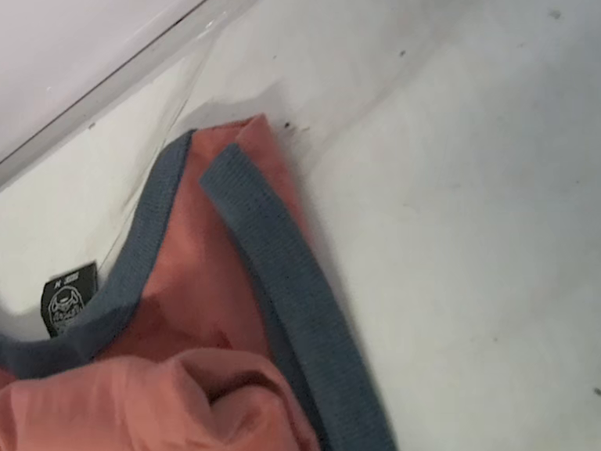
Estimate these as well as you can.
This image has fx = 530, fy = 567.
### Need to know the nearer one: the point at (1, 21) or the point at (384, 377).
The point at (384, 377)

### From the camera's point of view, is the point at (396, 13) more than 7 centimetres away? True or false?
True

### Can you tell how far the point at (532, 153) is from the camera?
14.9 centimetres

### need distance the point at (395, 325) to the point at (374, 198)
3.4 centimetres

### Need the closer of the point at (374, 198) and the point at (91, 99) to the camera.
The point at (374, 198)

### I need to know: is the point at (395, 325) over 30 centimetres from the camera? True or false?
False

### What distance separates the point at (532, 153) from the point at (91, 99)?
18.3 centimetres

